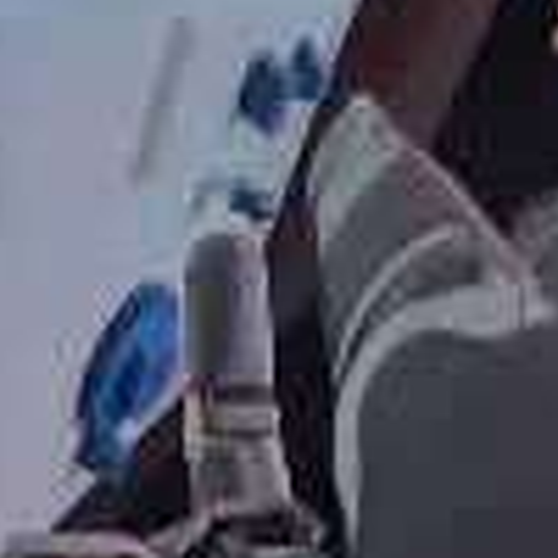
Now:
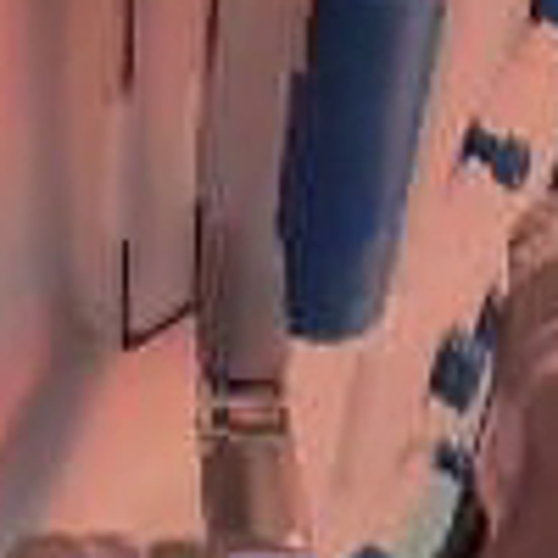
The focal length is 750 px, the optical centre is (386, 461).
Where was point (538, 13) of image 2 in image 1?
out of view
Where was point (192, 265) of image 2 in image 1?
out of view
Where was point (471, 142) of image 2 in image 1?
out of view
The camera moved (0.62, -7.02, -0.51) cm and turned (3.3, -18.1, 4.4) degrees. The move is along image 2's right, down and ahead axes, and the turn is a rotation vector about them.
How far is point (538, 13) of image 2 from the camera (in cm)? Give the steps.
Same point in image 1: out of view, so can't triangulate
Depth by eye ≈ 22.0 cm
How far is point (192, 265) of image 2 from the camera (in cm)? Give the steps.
Same point in image 1: out of view, so can't triangulate
Depth by eye ≈ 12.9 cm
